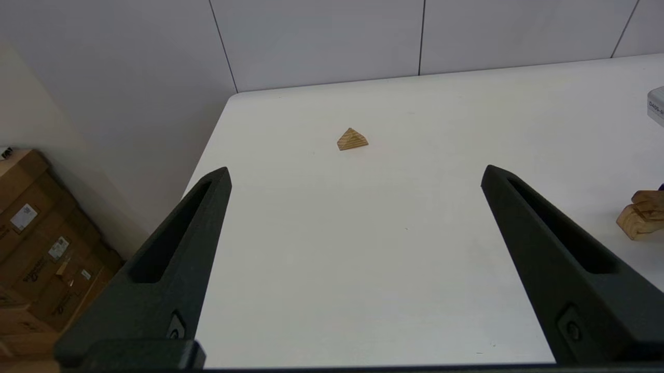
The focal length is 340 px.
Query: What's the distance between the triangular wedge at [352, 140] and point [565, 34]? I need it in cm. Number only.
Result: 50.2
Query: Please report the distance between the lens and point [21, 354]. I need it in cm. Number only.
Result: 103.5
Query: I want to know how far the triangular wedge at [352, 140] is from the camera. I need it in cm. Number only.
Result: 54.6
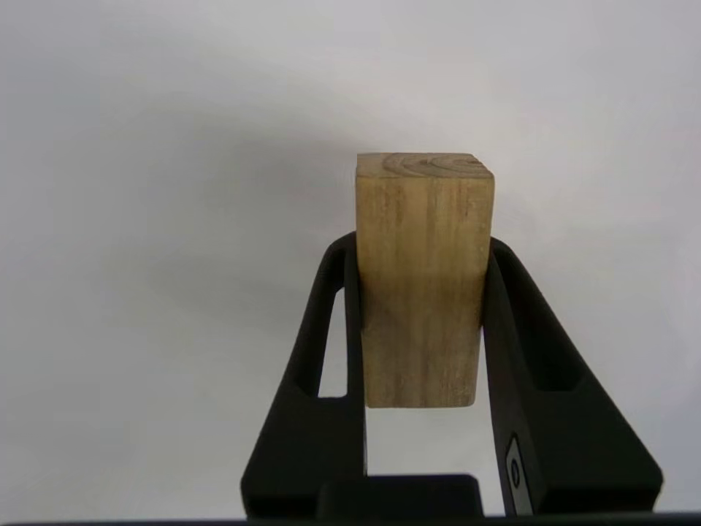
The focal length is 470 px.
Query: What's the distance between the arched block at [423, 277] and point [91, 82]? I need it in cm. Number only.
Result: 13.5
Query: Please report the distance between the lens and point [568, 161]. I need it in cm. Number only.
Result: 18.7
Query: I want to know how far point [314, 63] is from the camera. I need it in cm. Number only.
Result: 16.8
